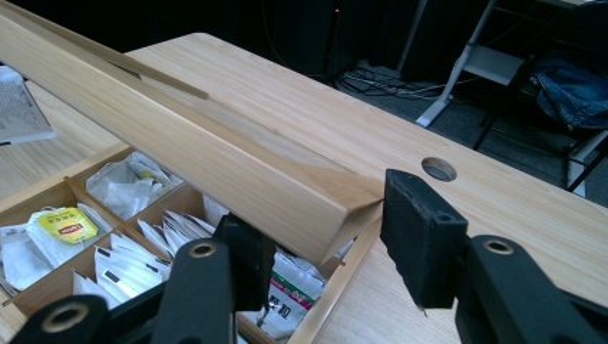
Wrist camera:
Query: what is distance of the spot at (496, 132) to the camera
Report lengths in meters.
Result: Looks like 1.853 meters.
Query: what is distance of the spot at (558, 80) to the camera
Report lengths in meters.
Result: Looks like 1.248 meters.
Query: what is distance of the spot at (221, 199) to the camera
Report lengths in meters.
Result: Looks like 0.072 meters.
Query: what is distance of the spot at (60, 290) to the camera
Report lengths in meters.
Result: Looks like 0.189 meters.
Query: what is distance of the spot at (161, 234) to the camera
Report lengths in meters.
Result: Looks like 0.223 meters.
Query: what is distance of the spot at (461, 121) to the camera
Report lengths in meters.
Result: Looks like 1.843 meters.
